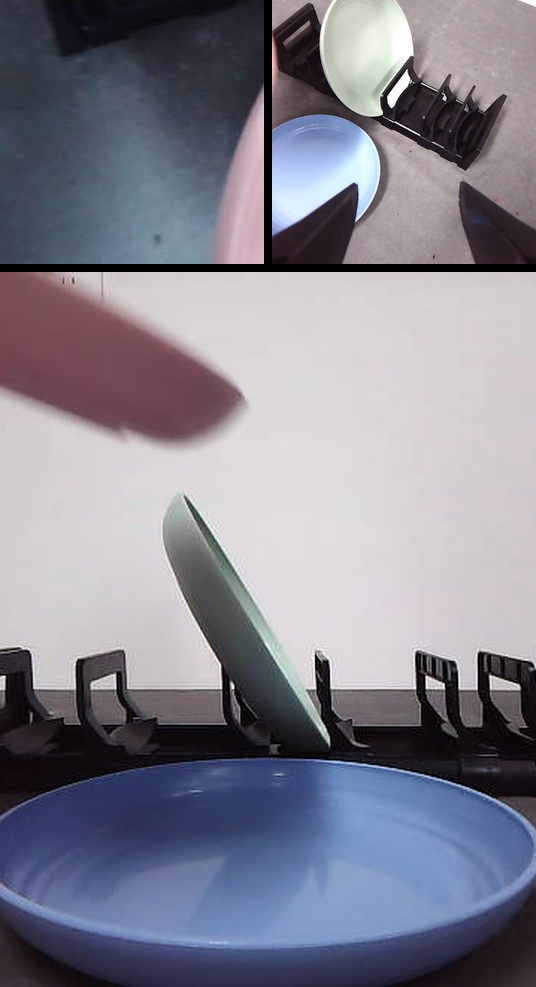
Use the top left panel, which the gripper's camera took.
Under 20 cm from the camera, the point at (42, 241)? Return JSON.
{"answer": false}
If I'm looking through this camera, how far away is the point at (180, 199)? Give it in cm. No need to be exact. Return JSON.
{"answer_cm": 36}
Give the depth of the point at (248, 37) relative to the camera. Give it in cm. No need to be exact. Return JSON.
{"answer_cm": 38}
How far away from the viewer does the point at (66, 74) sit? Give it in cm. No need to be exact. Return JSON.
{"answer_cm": 37}
